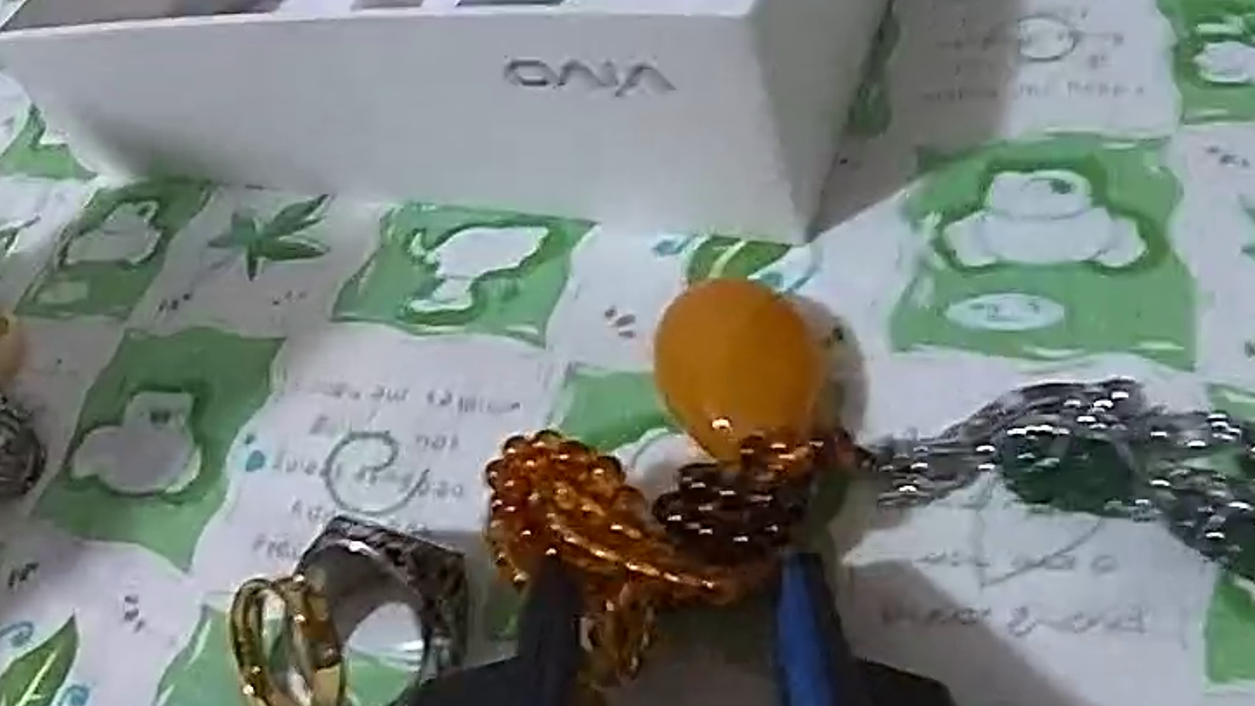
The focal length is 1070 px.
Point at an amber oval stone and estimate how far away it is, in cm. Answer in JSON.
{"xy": [737, 358], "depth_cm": 13.6}
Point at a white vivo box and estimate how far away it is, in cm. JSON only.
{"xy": [680, 106], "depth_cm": 15.0}
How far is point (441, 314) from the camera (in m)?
0.172
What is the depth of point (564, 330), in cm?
16.3
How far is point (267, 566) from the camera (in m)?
0.147
